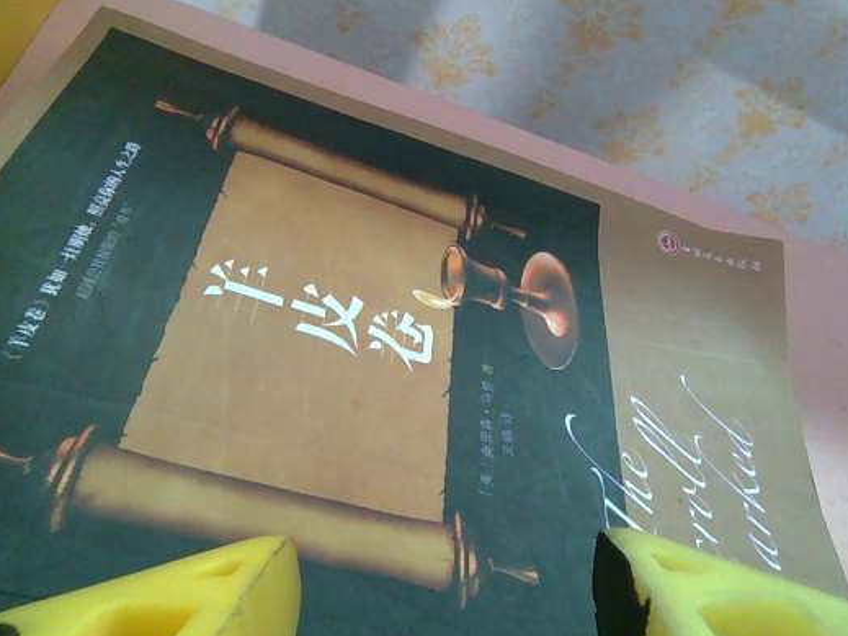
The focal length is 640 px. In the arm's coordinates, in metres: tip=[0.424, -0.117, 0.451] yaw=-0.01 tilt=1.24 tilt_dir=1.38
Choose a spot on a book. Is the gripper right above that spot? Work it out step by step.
Book: at (229, 309)
Going straight down, the gripper lands at: (360, 627)
Gap right in the picture ≈ -0.037 m
Gap up in the picture ≈ 0.063 m
Picture right, in the arm's axes = (cos(yaw), sin(yaw)) = (cos(-0.01), sin(-0.01)) = (1.000, -0.010)
Picture up, in the arm's axes = (-sin(yaw), cos(yaw)) = (0.010, 1.000)
Move = gap right × picture right + gap up × picture up = -0.037 × (1.000, -0.010) + 0.063 × (0.010, 1.000) = (-0.036, 0.063) m
Target = tip + move = (0.424, -0.117) + (-0.036, 0.063) = (0.388, -0.054) m
Length of the move = √((-0.036)² + 0.063²) = 0.073 m
Lined up (within 0.02 m)? 0.073 ≥ 0.02, so no
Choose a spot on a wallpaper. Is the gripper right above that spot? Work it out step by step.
Wallpaper: at (770, 72)
Going straight down, the gripper lands at: (360, 627)
Gap right in the picture ≈ 0.243 m
Gap up in the picture ≈ 0.372 m
Picture right, in the arm's axes = (cos(yaw), sin(yaw)) = (cos(-0.01), sin(-0.01)) = (1.000, -0.010)
Picture up, in the arm's axes = (-sin(yaw), cos(yaw)) = (0.010, 1.000)
Move = gap right × picture right + gap up × picture up = 0.243 × (1.000, -0.010) + 0.372 × (0.010, 1.000) = (0.247, 0.370) m
Target = tip + move = (0.424, -0.117) + (0.247, 0.370) = (0.671, 0.253) m
Length of the move = √(0.247² + 0.370²) = 0.445 m
Lined up (within 0.02 m)? 0.445 ≥ 0.02, so no
